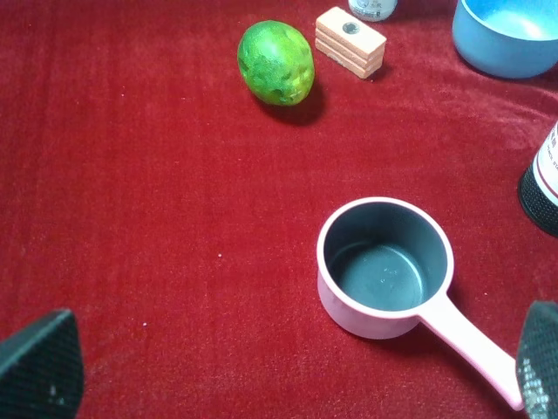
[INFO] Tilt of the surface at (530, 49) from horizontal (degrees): 86
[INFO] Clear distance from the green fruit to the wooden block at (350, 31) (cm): 4.6
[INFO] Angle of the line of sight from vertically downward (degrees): 33
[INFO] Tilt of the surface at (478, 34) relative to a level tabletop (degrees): 87
